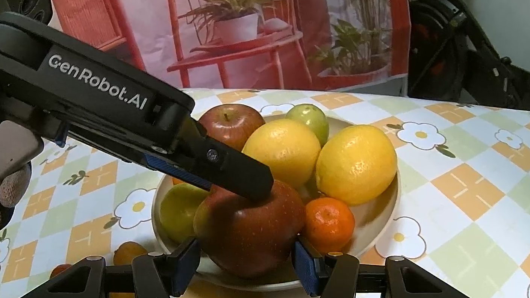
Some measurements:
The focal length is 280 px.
The real width of the red apple at column 247, row 237 is roughly 2.1 inches.
The fruit plate at column 374, row 215 and the red apple at column 247, row 237 differ in depth, and the closer of them is the red apple.
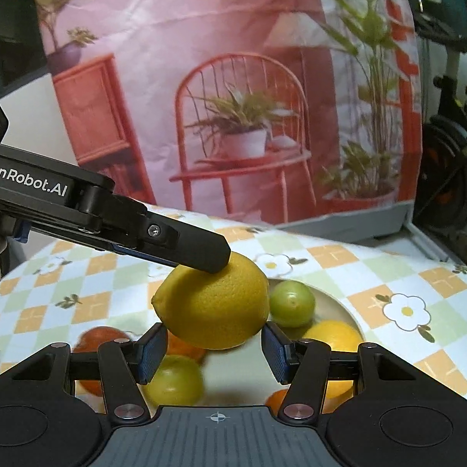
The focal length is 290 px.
The real width of the lemon at column 211, row 310 is roughly 2.2 inches.
